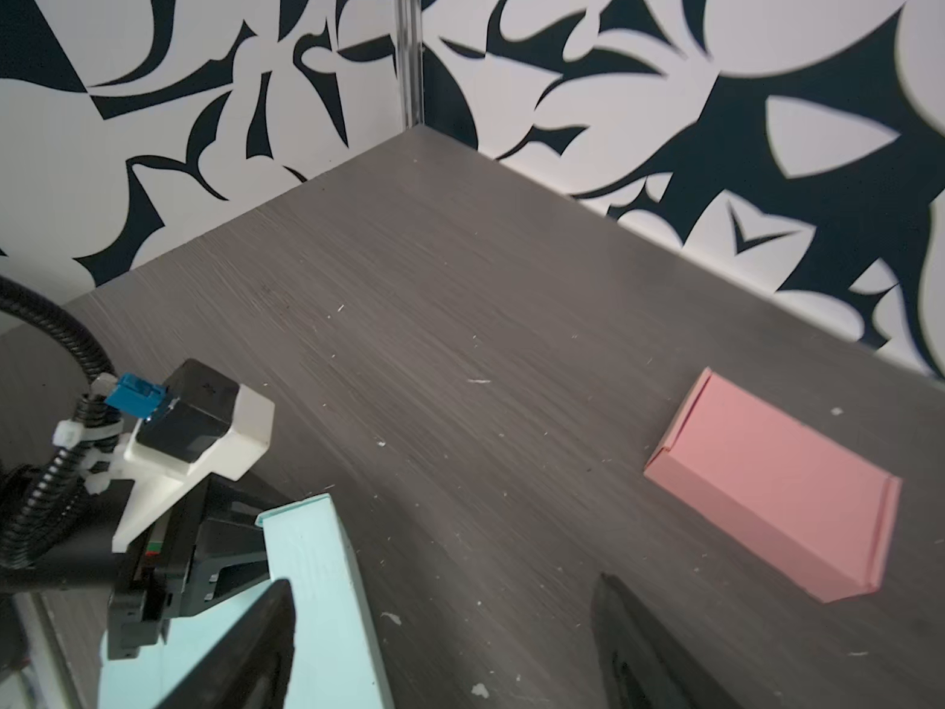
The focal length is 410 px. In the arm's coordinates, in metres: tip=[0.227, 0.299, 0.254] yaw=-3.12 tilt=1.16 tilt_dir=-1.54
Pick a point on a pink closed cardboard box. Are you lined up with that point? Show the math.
Pink closed cardboard box: at (772, 490)
Where the gripper would land, going straight down: (455, 686)
Gap right in the picture ≈ 0.248 m
Gap up in the picture ≈ 0.116 m
Picture right, in the arm's axes = (cos(yaw), sin(yaw)) = (cos(-3.12), sin(-3.12)) = (-1.000, -0.022)
Picture up, in the arm's axes = (-sin(yaw), cos(yaw)) = (0.022, -1.000)
Move = gap right * picture right + gap up * picture up = 0.248 * (-1.000, -0.022) + 0.116 * (0.022, -1.000) = (-0.245, -0.121) m
Target = tip + move = (0.227, 0.299) + (-0.245, -0.121) = (-0.018, 0.178) m
Length of the move = sqrt((-0.245)^2 + (-0.121)^2) = 0.273 m
Lined up (within 0.02 m)? 0.273 >= 0.02, so no
